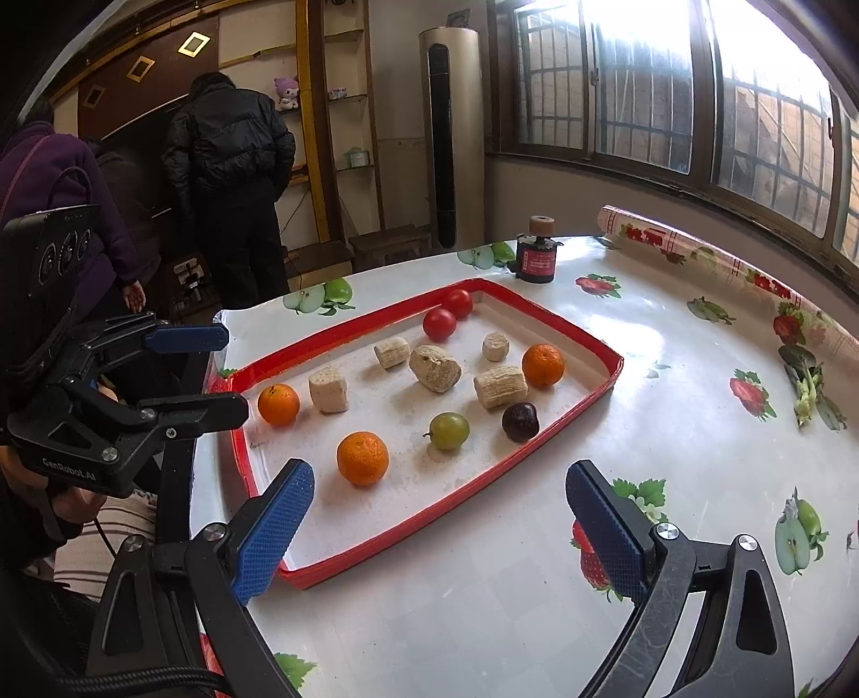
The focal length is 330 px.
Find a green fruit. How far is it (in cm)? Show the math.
Location: (449, 432)
Edge pixels: (433, 445), (462, 416)
Apparent size = √((462 - 433)² + (445 - 416)²) = 41 px
Actual size ≈ 2.8 cm
Distance = focal length · actual size / apparent size = 330 · 2.8 / 41 = 22.5 cm
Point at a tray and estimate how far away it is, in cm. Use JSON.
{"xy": [350, 524], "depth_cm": 18.7}
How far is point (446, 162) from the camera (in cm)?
166.8
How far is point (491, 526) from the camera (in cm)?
18.5
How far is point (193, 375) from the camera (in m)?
0.311
